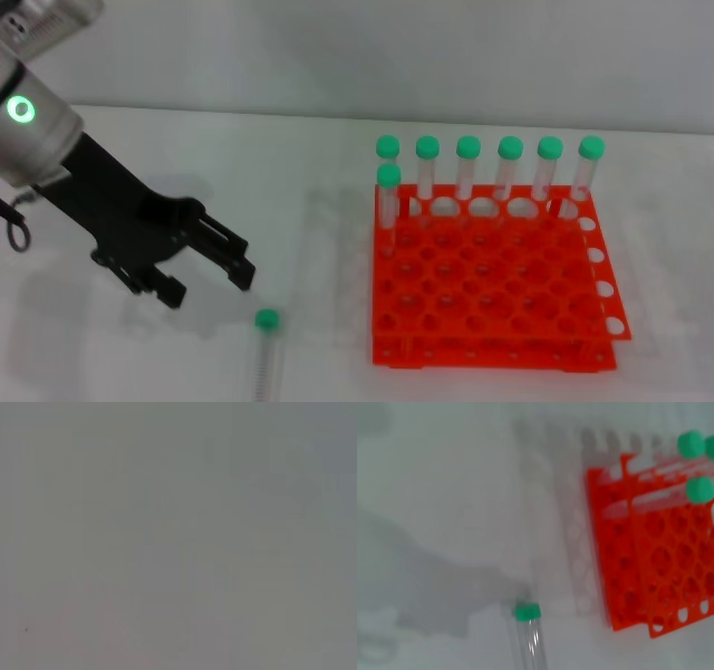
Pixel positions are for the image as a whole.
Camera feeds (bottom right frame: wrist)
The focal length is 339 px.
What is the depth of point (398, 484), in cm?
25.2
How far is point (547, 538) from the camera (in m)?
0.319
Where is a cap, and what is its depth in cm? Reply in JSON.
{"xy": [526, 612], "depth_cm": 27.7}
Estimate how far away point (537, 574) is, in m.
0.309
